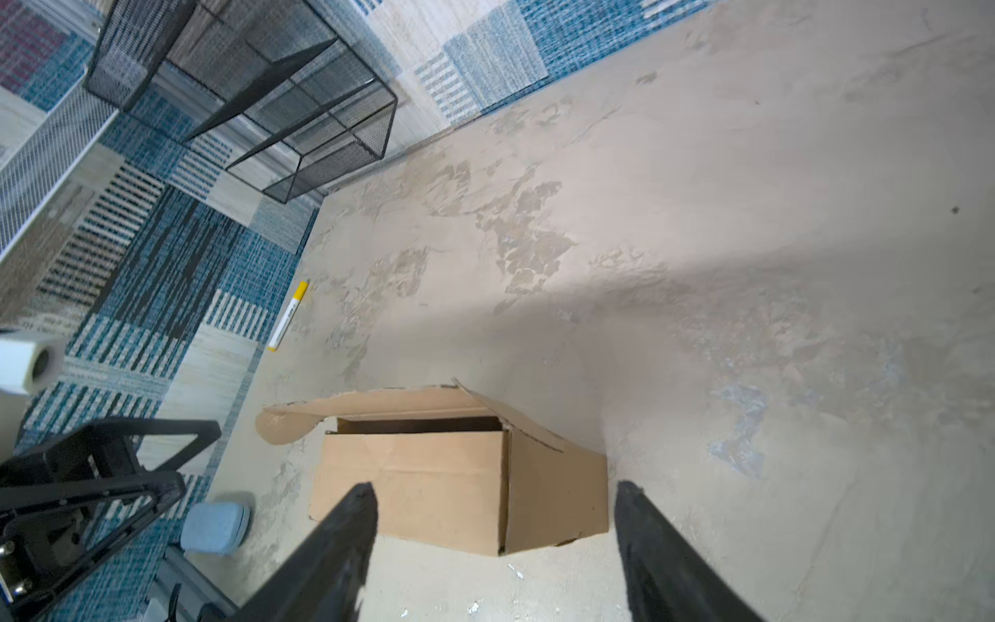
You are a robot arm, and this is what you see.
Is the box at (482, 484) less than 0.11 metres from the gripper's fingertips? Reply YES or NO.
YES

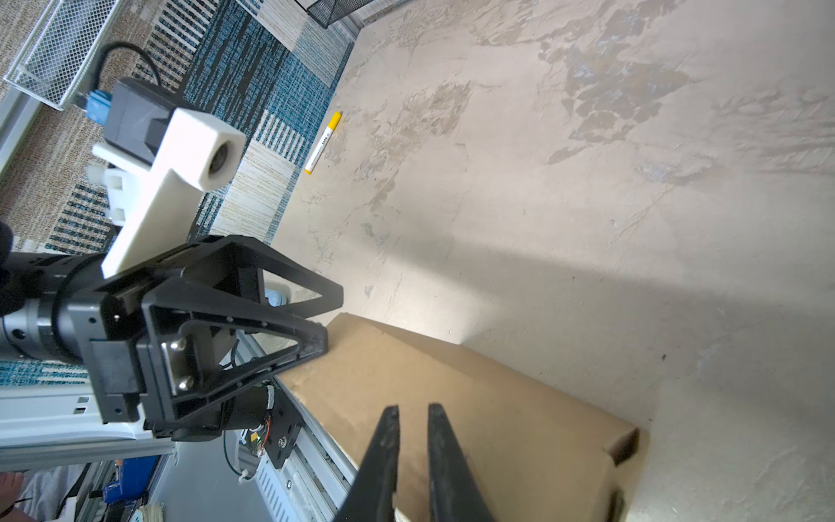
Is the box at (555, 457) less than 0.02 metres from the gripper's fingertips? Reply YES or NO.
NO

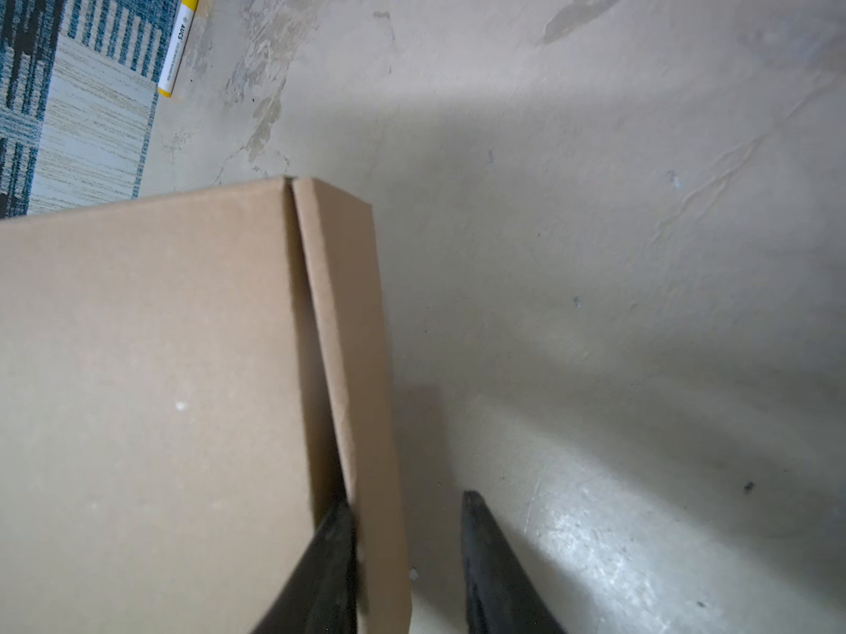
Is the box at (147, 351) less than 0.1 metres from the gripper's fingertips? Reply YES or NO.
YES

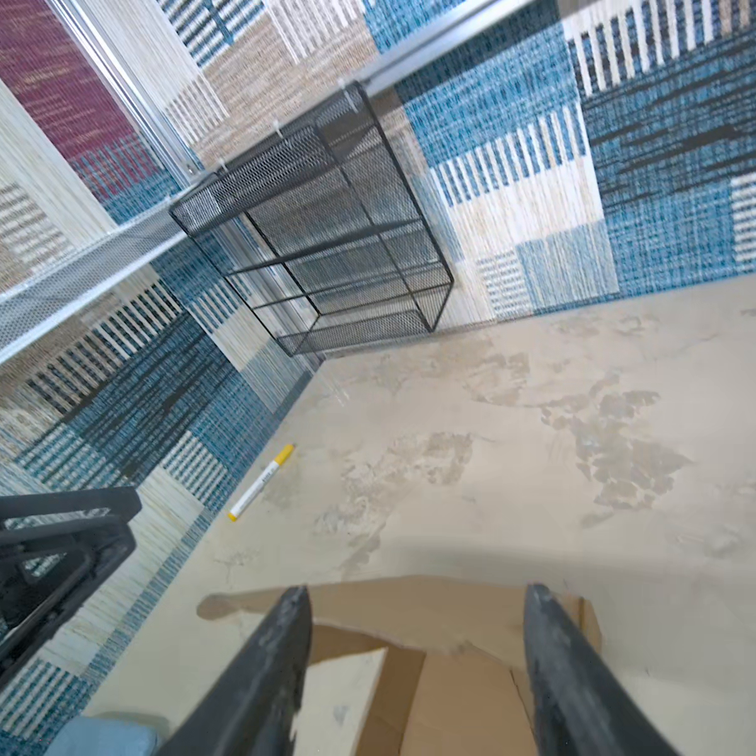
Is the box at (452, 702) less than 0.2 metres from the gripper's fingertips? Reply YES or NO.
NO

